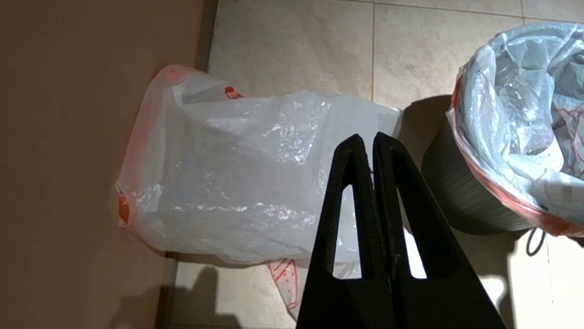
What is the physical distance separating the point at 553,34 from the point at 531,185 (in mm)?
212

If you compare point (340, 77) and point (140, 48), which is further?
point (340, 77)

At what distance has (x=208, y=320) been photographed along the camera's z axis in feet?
2.295

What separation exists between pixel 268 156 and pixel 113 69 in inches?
7.87

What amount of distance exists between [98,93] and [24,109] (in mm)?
104

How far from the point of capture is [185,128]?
0.521 metres

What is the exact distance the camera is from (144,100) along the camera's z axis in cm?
49.7

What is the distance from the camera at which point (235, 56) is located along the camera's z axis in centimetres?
84.3

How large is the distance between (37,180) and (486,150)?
1.349 feet

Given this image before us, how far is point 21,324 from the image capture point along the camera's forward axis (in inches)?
12.64

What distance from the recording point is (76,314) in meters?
0.401

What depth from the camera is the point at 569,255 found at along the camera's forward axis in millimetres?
705

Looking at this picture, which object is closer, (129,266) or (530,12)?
(129,266)

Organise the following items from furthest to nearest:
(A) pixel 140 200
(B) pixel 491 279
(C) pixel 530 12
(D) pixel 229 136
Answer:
1. (C) pixel 530 12
2. (B) pixel 491 279
3. (D) pixel 229 136
4. (A) pixel 140 200

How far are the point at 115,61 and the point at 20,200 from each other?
18.0 cm

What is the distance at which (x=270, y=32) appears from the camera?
86.0 centimetres

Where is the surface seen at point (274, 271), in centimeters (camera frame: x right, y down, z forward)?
(-2.9, 17.3, 69.8)

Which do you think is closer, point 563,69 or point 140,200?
point 140,200

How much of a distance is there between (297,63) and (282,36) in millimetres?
67

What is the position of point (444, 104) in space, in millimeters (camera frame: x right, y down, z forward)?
(291, -114, 810)

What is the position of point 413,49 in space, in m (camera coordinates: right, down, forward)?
(0.243, -0.230, 0.853)

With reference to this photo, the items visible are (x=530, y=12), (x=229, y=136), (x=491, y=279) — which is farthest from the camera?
(x=530, y=12)

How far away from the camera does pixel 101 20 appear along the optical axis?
405mm
